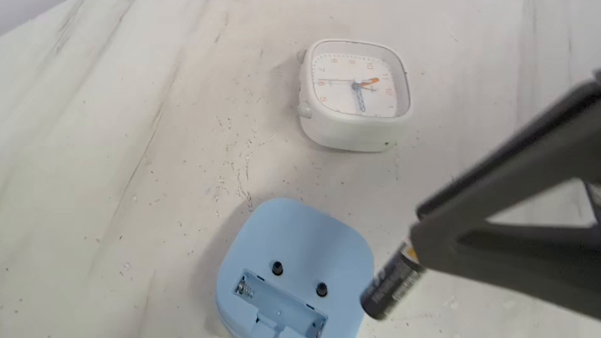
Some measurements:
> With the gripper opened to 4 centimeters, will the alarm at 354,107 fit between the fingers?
no
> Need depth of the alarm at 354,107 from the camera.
about 35.4 centimeters
